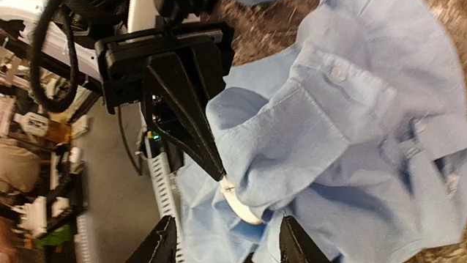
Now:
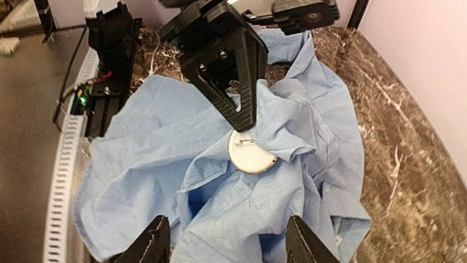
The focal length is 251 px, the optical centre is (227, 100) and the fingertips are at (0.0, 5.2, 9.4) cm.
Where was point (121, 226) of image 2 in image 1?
[215, 255]
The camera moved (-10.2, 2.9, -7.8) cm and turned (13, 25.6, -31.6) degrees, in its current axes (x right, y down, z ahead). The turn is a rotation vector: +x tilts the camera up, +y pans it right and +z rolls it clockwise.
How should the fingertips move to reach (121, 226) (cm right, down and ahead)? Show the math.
Match in image 1: (215, 255)
Lens distortion: significant, but it mostly cancels in the depth
Without the rotation = (215, 255) rotated by (-13, -25.6, 31.6) degrees = (-69, 318)
Parallax in x = -69 - 121 = -190 px
Pixels from centre = -69 - 227 = -296 px
Depth = (focal length * move right - pixels from centre * move ahead) / parallax = (251 * (-10.2) - (-296) * (-7.8)) / (-190) = (-2560.2 - 2308.8) / (-190) = -4869 / (-190) = 25.6 cm
Right of the camera ~ -12.6 cm
Down from the camera ~ 15.0 cm
Offset = (right, down, depth) - fingertips = (-12.6, 15.0, 25.6) - (0.0, 5.2, 9.4) = (-12.6, 9.8, 16.2) cm
Would closing now pinch that exact spot? no
